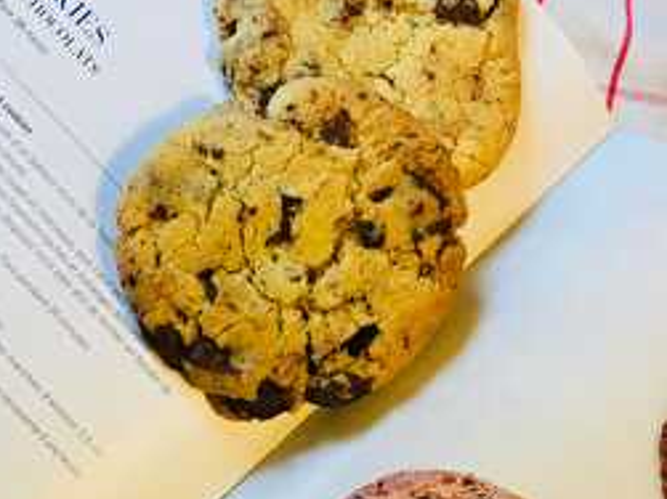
I want to know how far the chocolate chip cookie at (293,248) is from the camera. Answer in a sentence.
The estimated depth of the chocolate chip cookie at (293,248) from the camera is 558 mm.
Let me know the depth of the stack of cookies at (330,149). Answer in a sentence.
The estimated depth of the stack of cookies at (330,149) from the camera is 560 mm.
What is the depth value of the spot at pixel (625,91)? Answer in a sentence.
The camera's distance to the spot at pixel (625,91) comes out to 594 mm.
Estimate the true distance between the stack of cookies at (330,149) and the chocolate chip cookie at (293,248). Answer in a sentence.
The Euclidean distance from the stack of cookies at (330,149) to the chocolate chip cookie at (293,248) measures 24 mm.
Report the depth value at the spot at pixel (296,144). Answer in a sentence.
The camera sees the spot at pixel (296,144) at a depth of 560 mm.
